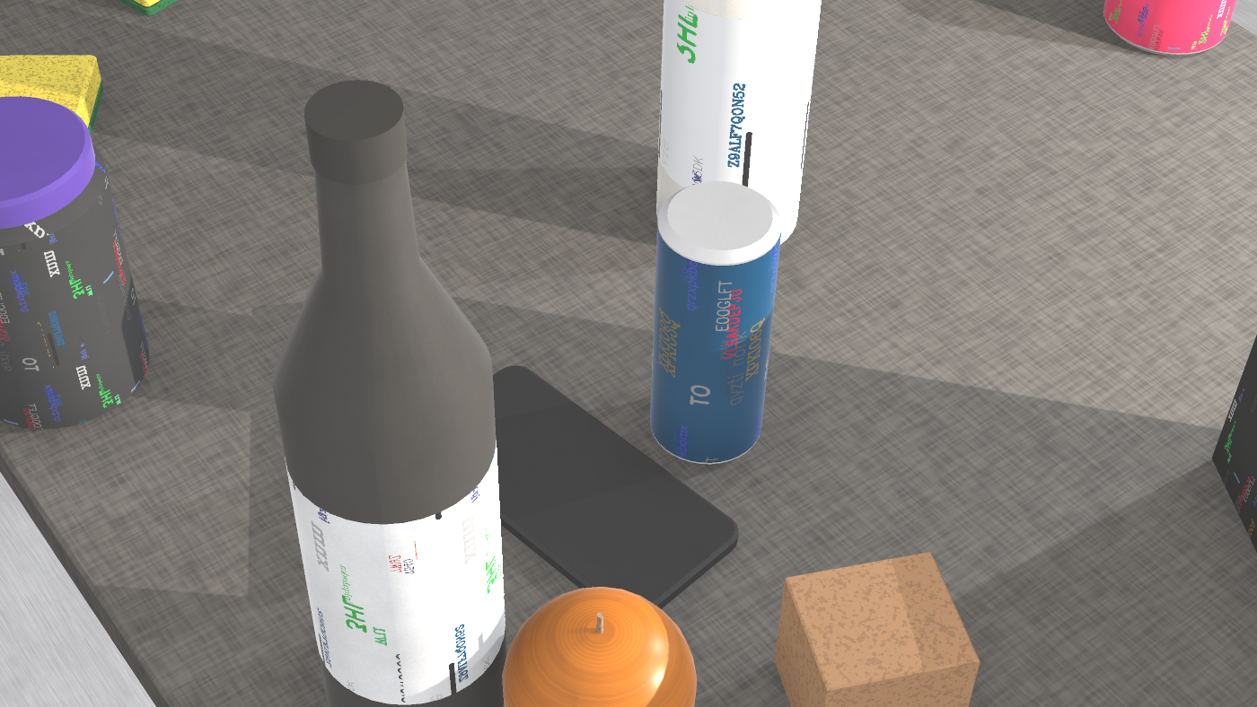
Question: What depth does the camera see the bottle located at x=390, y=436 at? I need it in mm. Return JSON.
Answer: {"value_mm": 611}

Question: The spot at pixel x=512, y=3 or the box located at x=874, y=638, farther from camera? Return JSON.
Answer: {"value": "spot at pixel x=512, y=3"}

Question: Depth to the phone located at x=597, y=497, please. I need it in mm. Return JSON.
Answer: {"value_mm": 834}

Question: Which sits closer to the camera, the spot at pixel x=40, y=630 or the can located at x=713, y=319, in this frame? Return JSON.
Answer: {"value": "can located at x=713, y=319"}

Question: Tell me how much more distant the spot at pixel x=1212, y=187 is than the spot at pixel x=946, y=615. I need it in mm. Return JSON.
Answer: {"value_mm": 281}

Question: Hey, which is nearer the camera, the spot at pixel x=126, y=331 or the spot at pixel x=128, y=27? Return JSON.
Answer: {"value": "spot at pixel x=126, y=331"}

